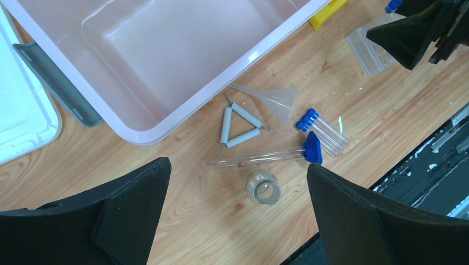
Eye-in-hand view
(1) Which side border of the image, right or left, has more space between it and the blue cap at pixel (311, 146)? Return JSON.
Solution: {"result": "left"}
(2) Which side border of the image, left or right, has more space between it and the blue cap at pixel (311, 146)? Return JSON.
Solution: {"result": "left"}
